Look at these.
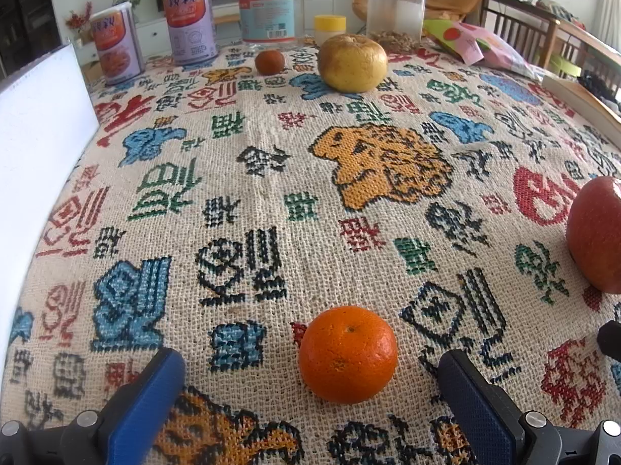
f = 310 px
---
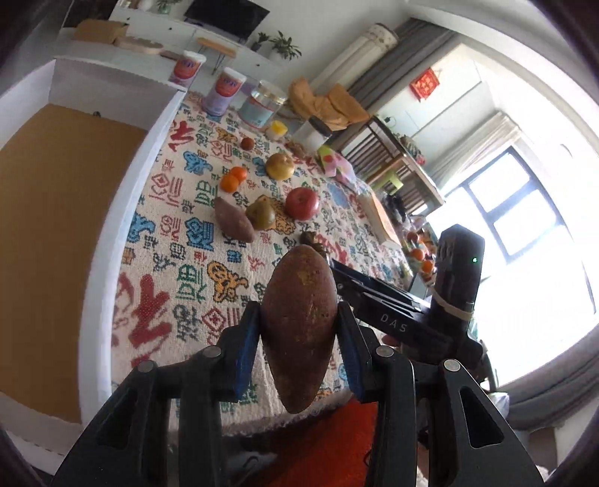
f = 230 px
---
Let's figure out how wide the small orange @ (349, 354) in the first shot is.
3.2 cm
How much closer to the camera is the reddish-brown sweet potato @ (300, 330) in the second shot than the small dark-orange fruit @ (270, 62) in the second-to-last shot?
17.3 cm
